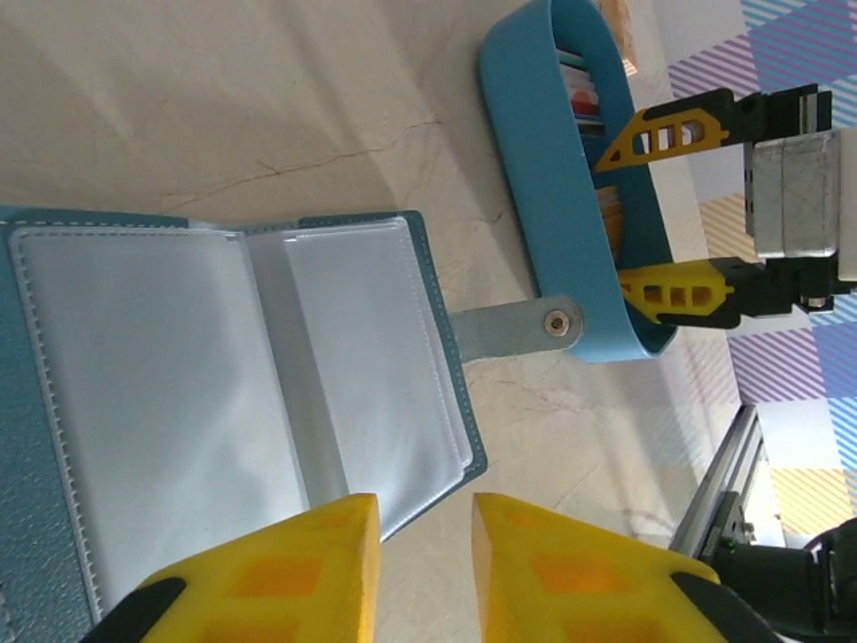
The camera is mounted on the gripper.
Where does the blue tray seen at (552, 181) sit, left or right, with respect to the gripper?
Going by the photo, right.

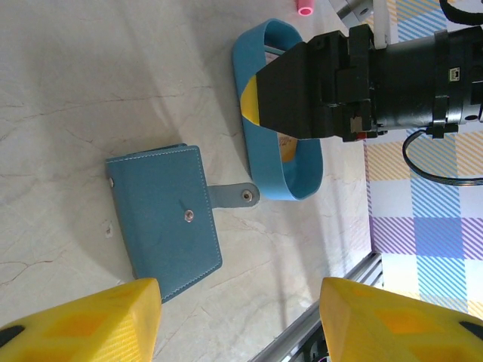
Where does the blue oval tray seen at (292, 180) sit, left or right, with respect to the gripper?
Going by the photo, right.

